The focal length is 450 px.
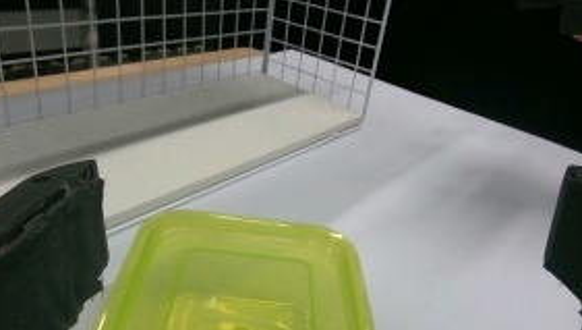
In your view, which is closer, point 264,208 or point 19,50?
point 264,208

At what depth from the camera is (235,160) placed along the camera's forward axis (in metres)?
0.37

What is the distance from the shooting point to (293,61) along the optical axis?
2.302 ft

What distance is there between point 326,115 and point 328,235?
0.27 meters

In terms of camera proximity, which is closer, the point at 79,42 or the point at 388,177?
the point at 388,177

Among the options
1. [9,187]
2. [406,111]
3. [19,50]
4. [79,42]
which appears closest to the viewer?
[9,187]

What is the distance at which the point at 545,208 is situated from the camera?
0.41 metres

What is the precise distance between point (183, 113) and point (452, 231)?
26.8 centimetres

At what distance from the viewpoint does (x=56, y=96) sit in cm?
43.7

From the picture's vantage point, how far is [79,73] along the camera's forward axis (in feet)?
1.61

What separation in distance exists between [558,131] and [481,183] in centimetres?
34.5

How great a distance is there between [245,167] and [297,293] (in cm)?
16.7

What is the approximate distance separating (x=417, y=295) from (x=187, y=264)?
0.481ft

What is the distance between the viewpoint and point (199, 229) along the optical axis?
23.5 centimetres

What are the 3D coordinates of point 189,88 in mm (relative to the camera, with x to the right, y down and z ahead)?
(-114, -86, 505)

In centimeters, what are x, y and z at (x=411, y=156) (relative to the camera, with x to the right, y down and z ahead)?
(12.2, -0.9, 46.0)

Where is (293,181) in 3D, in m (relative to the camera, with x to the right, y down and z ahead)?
(0.002, 0.014, 0.383)

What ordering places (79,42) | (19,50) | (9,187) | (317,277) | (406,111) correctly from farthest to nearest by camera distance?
(406,111)
(79,42)
(19,50)
(9,187)
(317,277)

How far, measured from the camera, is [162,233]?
22.6 centimetres

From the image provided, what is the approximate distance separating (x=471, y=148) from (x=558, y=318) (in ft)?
0.82

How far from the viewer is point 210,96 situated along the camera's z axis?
487mm

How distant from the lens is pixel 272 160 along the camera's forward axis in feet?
1.32

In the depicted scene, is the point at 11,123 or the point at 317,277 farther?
the point at 11,123
